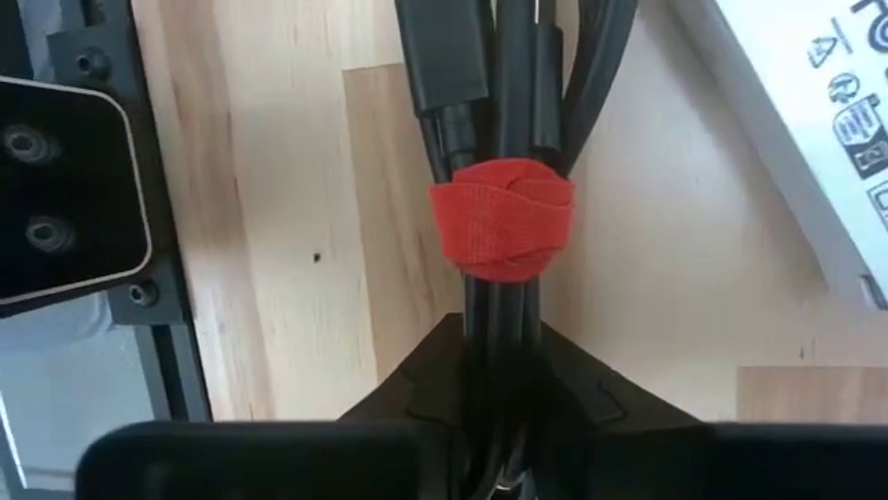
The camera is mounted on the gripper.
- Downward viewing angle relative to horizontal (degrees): 73 degrees
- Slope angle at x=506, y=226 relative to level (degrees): 12 degrees
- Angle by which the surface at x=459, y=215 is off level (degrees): 15 degrees
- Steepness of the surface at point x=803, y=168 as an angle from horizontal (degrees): 6 degrees
